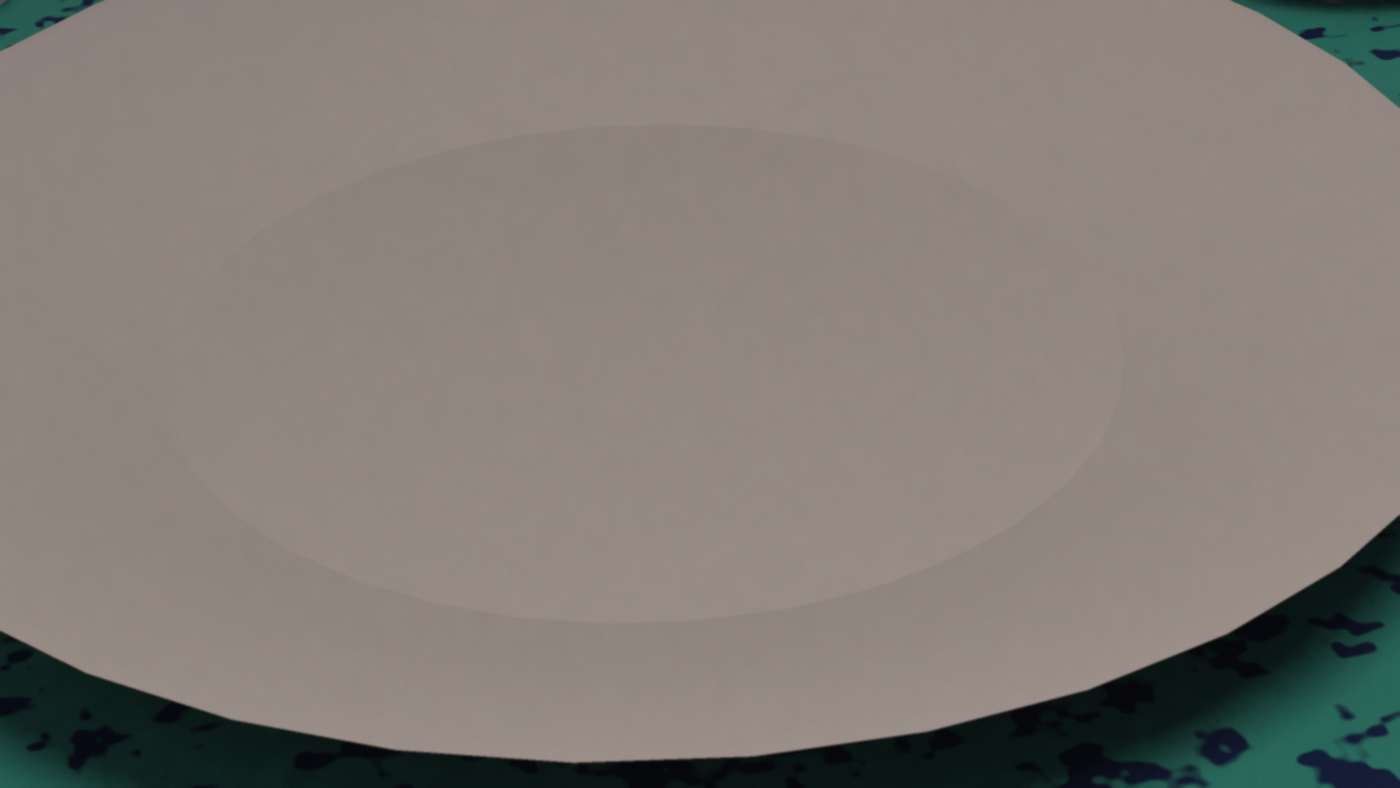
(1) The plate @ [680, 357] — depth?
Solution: 53.1 centimetres.
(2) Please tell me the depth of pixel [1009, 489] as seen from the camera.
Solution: 50.3 centimetres.
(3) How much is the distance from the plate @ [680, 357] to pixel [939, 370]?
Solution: 3.4 centimetres.
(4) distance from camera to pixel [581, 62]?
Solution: 59.5 centimetres.
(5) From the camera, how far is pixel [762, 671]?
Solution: 45.7 centimetres.
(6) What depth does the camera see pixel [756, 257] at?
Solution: 55.3 centimetres.
